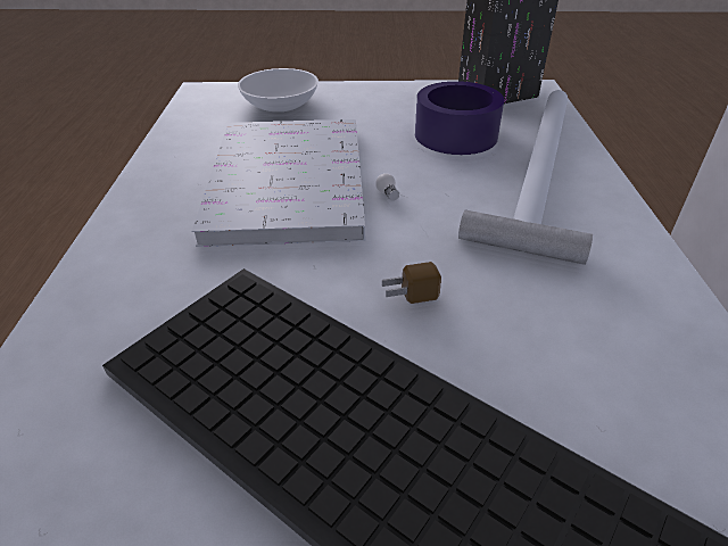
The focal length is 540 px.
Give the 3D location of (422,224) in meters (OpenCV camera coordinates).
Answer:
(0.056, -0.046, 0.513)

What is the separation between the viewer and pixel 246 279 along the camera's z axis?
42.8 centimetres

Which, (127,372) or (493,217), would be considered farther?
(493,217)

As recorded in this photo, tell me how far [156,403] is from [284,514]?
0.374ft

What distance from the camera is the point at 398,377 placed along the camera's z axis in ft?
1.152

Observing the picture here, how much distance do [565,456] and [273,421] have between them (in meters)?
0.171

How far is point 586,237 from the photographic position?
1.481 ft

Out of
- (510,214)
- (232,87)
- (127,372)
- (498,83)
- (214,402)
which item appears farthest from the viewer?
(232,87)

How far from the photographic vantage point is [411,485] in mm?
297

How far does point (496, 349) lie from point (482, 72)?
440 mm

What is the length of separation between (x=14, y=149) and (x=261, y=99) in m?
1.896

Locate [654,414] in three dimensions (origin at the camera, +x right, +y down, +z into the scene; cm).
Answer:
(18.8, 9.1, 34.8)

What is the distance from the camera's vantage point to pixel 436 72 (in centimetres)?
270.8

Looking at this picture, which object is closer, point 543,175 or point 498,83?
point 543,175

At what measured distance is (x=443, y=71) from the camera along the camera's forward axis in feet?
8.923

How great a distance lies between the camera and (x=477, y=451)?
0.313 m

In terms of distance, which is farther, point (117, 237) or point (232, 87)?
point (232, 87)

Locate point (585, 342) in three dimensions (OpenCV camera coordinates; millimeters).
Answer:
(163, 51, 396)

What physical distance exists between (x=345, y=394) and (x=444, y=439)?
2.64 inches

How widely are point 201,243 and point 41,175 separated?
179.6 cm

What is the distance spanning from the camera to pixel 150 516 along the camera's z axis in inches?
11.76

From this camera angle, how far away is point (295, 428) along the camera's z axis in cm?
32.5

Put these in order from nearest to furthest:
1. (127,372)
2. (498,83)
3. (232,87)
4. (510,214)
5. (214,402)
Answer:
(214,402), (127,372), (510,214), (498,83), (232,87)
